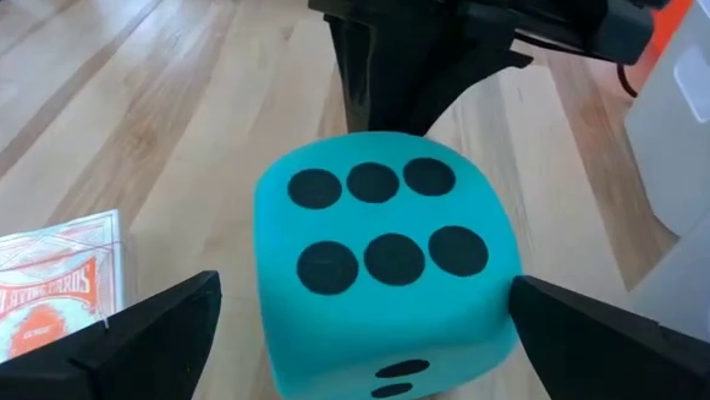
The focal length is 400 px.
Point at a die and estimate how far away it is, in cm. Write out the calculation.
Location: (387, 261)
Edges: (258, 286), (516, 246)
Size in the image = √((516 − 258)² + (286 − 246)²) = 261 px
Actual size ≈ 7.5 cm
Distance = focal length × actual size / size in the image = 400 × 7.5 / 261 = 11.5 cm
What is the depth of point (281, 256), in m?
0.11
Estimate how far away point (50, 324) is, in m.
0.16
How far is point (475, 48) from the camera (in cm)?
13.5
